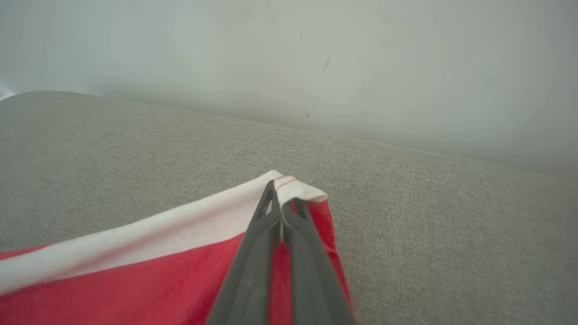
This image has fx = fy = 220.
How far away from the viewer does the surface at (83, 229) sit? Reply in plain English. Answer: The camera sees the surface at (83, 229) at a depth of 155 millimetres.
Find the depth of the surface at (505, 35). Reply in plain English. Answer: The range from the camera to the surface at (505, 35) is 203 millimetres.
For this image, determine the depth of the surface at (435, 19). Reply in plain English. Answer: The surface at (435, 19) has a depth from the camera of 214 millimetres.
